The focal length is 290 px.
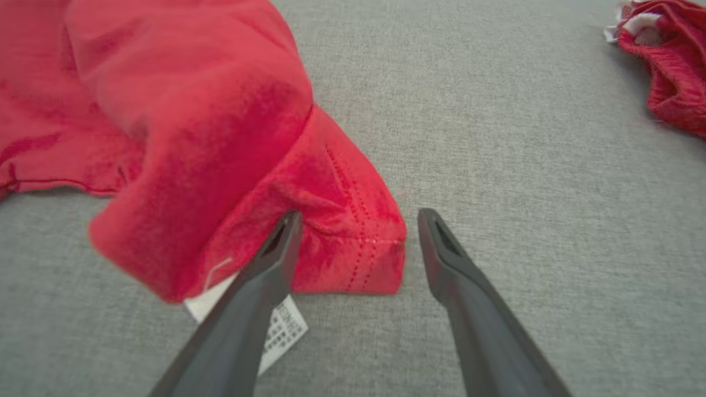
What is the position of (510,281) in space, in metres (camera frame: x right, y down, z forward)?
(0.061, 0.032, 0.112)

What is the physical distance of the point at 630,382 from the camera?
0.319ft

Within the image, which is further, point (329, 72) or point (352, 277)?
point (329, 72)

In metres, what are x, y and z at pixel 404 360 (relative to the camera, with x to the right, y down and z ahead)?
(0.017, 0.055, 0.098)

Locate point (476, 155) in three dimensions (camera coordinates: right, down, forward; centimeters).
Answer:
(6.0, -2.1, 14.2)

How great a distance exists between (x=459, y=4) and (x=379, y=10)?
0.246 ft

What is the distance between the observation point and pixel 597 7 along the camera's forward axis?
0.27 metres

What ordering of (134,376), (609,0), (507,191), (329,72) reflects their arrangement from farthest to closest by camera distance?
(609,0)
(329,72)
(507,191)
(134,376)

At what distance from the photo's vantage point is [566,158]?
14.5 centimetres

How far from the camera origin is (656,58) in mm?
168

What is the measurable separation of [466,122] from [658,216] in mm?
98

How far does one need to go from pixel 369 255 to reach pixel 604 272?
9.7cm

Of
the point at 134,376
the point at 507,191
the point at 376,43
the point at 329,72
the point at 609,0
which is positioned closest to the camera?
the point at 134,376

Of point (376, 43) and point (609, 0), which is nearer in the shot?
point (376, 43)

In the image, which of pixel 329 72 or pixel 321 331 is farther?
pixel 329 72

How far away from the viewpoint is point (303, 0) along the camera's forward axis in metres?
0.23

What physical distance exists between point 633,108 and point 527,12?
12.7cm

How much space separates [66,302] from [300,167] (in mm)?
101

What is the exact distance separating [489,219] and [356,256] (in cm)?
6.1

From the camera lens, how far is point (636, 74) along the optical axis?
0.634 feet

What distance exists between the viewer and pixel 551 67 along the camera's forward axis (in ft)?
0.62

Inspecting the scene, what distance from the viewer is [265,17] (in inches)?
4.37

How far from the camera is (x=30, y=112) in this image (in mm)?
126
